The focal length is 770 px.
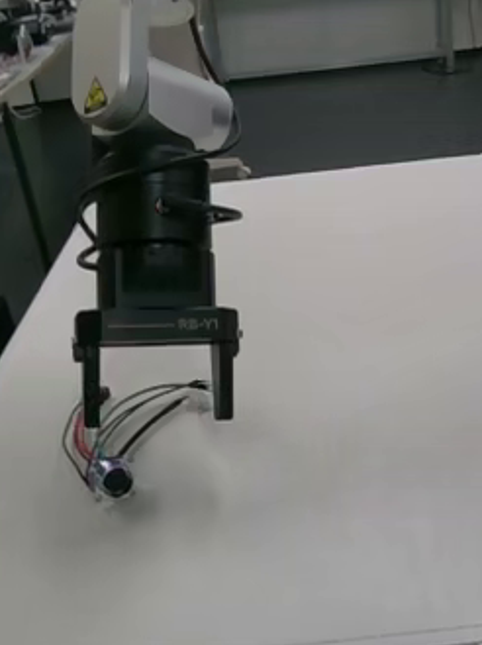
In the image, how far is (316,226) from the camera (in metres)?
1.051

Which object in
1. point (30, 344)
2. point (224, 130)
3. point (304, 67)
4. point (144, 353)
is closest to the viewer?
point (224, 130)

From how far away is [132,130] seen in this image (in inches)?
22.73

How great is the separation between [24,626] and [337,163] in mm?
3039

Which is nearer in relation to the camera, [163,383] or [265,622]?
[265,622]

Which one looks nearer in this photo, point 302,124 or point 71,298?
point 71,298

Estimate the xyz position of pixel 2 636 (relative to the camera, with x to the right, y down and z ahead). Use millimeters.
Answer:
(-151, 201, 516)

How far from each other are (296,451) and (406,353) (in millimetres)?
170

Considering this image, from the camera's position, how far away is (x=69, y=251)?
110.2 centimetres

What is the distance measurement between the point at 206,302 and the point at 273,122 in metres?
3.651

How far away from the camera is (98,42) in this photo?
1.914ft

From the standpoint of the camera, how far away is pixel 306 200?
1.142 meters

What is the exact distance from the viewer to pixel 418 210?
41.35 inches

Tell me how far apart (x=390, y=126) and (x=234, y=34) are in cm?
156.9

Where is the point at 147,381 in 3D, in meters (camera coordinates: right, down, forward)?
(-0.089, 0.056, 0.763)

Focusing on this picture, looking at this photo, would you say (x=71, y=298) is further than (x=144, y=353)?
Yes

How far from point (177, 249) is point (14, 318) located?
77.56 inches

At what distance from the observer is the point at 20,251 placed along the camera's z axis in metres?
2.909

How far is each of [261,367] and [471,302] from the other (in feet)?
0.778

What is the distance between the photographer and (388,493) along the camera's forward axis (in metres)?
0.573

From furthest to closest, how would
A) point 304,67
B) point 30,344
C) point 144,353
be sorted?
point 304,67 → point 30,344 → point 144,353

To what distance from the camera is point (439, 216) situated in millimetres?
1019

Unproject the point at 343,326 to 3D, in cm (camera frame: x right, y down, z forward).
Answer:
(10.8, 0.4, 80.0)
